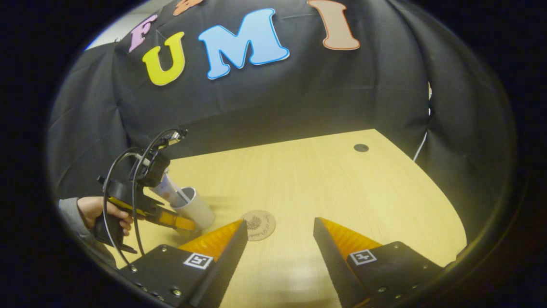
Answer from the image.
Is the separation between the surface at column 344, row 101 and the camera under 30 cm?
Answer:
No.
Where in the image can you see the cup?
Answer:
column 198, row 211
